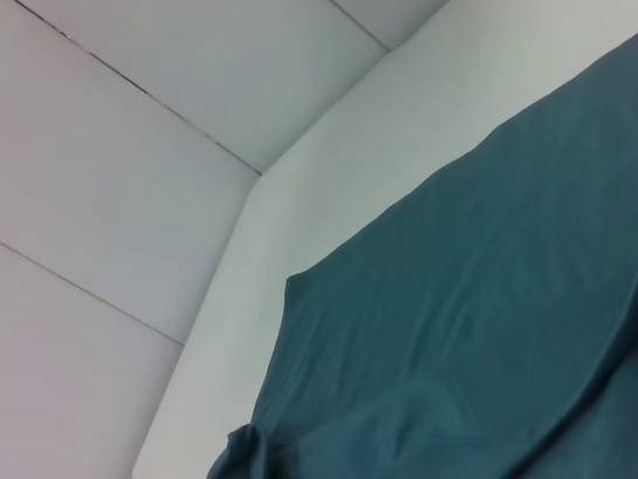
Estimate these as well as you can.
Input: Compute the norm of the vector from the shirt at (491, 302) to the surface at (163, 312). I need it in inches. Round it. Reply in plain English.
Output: My estimate is 28 inches.
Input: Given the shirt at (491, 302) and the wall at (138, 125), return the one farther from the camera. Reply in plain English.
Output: I'd go with the wall.
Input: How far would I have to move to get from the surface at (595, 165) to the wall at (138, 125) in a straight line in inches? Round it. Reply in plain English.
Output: Approximately 34 inches.
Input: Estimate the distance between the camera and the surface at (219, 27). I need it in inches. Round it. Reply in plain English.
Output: Approximately 43 inches.
